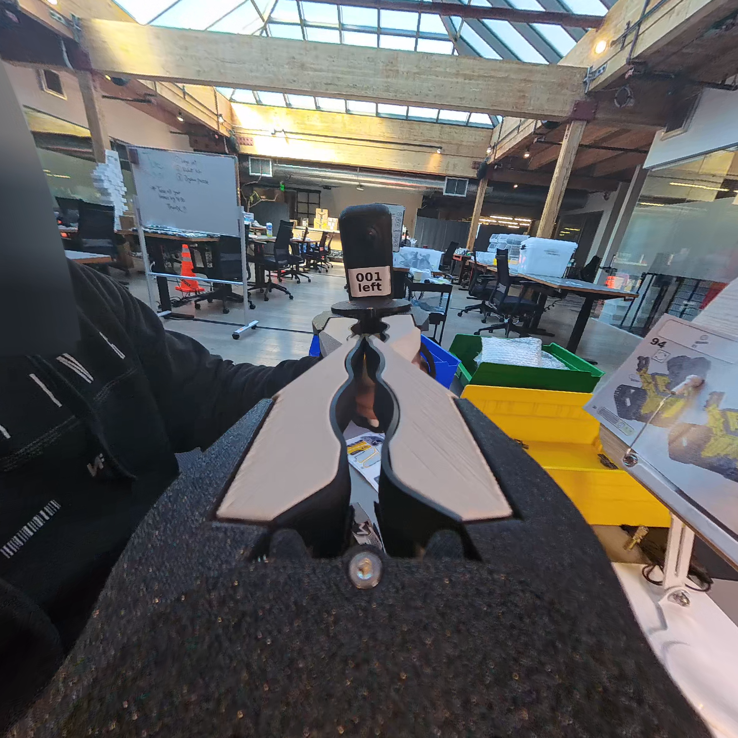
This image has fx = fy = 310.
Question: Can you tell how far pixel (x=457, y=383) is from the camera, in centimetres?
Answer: 80.5

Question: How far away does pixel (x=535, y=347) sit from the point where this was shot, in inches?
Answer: 30.3

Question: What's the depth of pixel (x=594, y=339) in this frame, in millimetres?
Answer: 4324

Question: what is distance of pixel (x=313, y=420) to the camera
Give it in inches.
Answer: 3.4

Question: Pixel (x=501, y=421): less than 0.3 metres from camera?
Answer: No

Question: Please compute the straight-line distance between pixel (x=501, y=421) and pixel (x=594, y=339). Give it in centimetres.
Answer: 477.6

